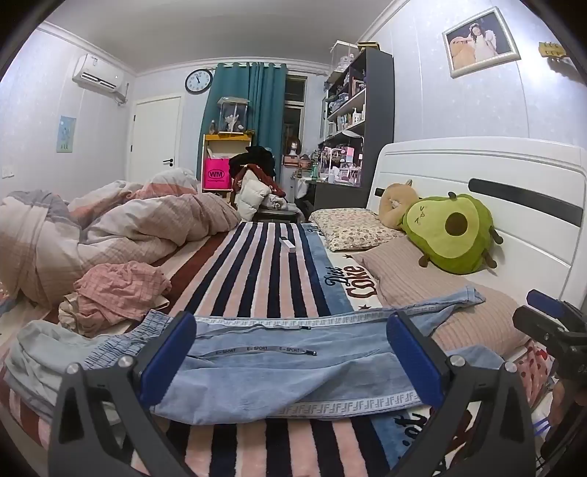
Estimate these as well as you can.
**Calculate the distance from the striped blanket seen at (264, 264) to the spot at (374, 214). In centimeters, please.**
93.7 centimetres.

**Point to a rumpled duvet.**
(109, 228)

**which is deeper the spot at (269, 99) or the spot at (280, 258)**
The spot at (269, 99).

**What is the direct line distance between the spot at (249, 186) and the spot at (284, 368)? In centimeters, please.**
186.9 centimetres.

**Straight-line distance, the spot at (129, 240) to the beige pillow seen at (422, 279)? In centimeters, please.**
92.8 centimetres.

